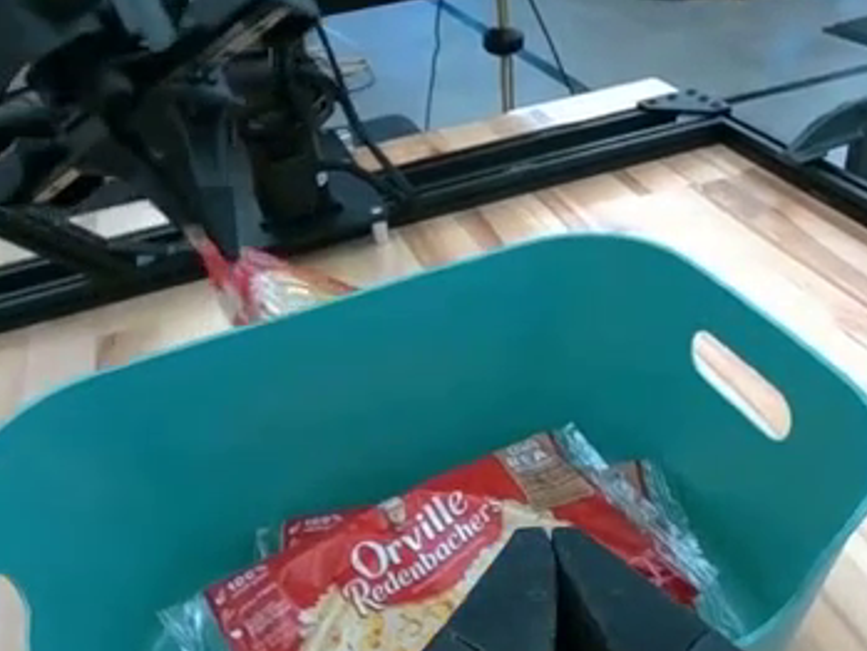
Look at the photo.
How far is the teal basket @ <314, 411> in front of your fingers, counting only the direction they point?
0.208 m

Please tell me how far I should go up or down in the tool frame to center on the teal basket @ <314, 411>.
Down 0.055 m

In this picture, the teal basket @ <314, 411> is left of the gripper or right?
Left

